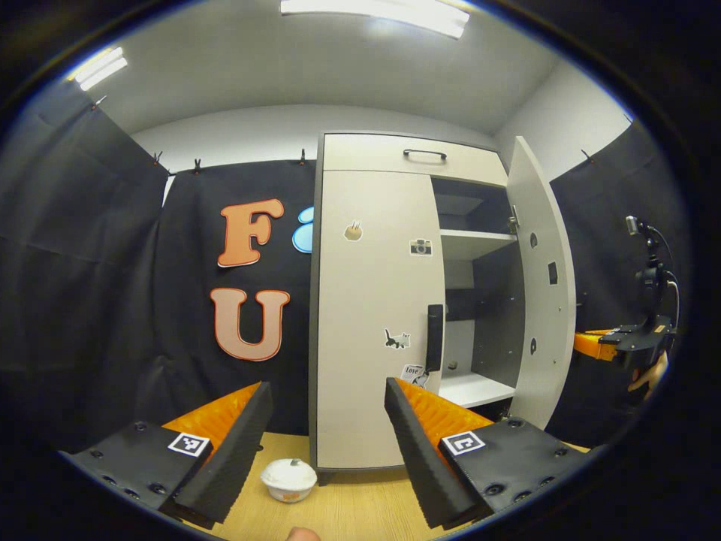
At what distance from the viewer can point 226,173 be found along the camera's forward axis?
0.935 meters

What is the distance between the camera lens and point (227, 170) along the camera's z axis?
939mm

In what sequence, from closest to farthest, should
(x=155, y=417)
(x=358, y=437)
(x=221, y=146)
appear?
(x=358, y=437), (x=155, y=417), (x=221, y=146)

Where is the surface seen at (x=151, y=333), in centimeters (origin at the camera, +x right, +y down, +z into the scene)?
(-79.4, 28.0, 63.5)

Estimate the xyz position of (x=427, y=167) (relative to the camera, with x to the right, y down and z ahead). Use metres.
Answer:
(0.178, -0.290, 0.542)

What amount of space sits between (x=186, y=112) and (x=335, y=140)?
221.5 centimetres

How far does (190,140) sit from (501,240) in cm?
229.2

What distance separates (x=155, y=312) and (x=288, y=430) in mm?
805

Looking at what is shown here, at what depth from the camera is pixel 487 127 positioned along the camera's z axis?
1.758 m

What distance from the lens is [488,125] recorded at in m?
1.728

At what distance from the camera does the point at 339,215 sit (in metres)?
0.496

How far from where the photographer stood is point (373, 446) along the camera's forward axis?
40.8 centimetres

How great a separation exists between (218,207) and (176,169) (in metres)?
0.452

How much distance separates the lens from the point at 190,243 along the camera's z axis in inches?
32.78

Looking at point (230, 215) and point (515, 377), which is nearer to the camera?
point (515, 377)

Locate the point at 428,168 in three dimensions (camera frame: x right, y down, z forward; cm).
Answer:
(18.0, -28.8, 54.2)

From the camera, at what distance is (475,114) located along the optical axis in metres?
1.616

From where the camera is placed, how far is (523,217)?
1.647 feet

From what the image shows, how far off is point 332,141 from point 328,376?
2.075 ft

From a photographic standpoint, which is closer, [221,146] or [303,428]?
[303,428]

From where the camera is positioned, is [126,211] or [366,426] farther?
[126,211]

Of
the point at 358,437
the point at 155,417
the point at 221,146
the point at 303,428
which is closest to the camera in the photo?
the point at 358,437

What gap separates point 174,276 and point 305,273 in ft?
1.829
